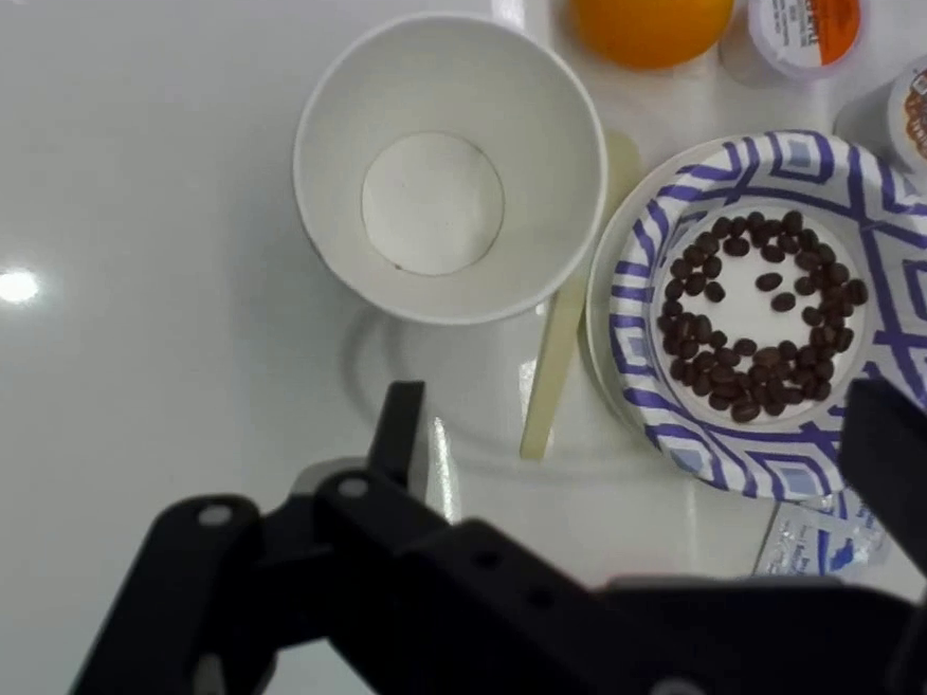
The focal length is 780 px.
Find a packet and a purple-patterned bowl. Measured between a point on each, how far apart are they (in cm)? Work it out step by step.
Packet: at (815, 541), depth ≈ 35.9 cm
Purple-patterned bowl: at (915, 277), depth ≈ 33.3 cm
Difference in the image plane ≈ 12.5 cm
Depth difference = 35.9 − 33.3 = 2.6 cm
Total distance = √(difference in the image plane² + depth difference²) = √(12.5² + 2.6²) = 12.8 cm
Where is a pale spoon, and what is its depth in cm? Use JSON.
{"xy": [553, 378], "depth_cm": 33.9}
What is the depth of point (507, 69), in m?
0.237
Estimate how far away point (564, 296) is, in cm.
33.7
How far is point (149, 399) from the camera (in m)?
0.319
